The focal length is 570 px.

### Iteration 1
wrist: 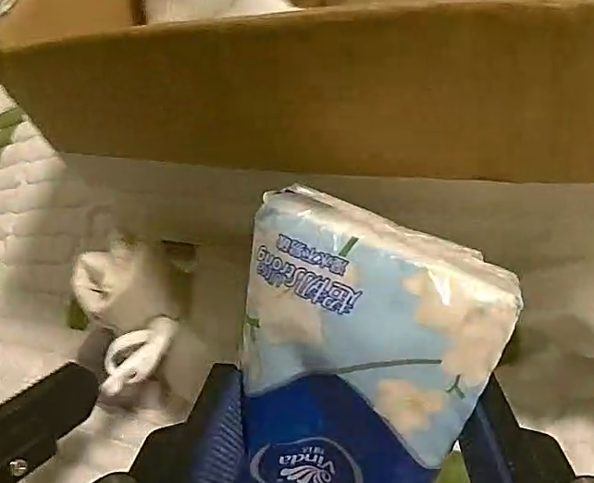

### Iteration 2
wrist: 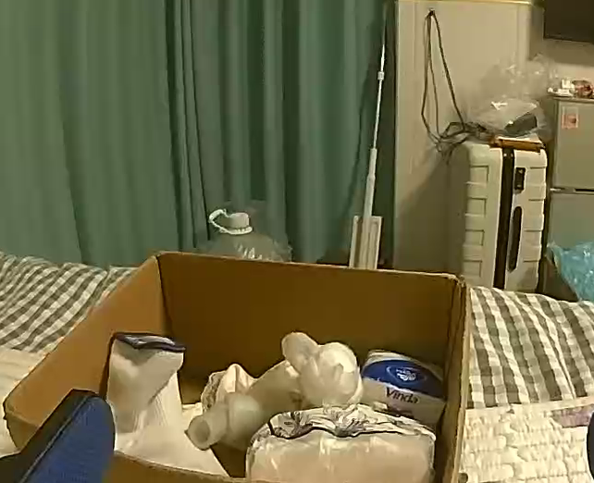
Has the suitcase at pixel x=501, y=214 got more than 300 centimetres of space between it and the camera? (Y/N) N
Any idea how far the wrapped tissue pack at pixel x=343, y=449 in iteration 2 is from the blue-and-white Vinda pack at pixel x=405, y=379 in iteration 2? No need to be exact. Roughly 10 centimetres
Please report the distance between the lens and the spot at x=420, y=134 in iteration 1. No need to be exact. Roughly 11 centimetres
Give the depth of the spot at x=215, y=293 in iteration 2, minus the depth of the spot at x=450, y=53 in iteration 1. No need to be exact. 31 centimetres
